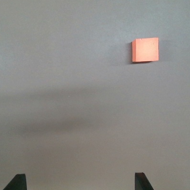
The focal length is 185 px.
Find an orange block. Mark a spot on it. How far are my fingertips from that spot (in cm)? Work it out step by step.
Where the fingertips would meet: at (80, 175), depth ≈ 16.4 cm
Orange block: at (145, 50), depth ≈ 50.0 cm
Ahead = object depth − fingertip depth = 50.0 − 16.4 = 33.6 cm
Right of the fingertips ≈ 15.3 cm
Down from the fingertips ≈ -21.8 cm
Distance = √(ahead² + right² + down²) = √(33.6² + 15.3² + (-21.8)²) = 42.9 cm
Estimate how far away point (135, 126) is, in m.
0.608
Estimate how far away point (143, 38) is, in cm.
54.3
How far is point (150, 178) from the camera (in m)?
0.651
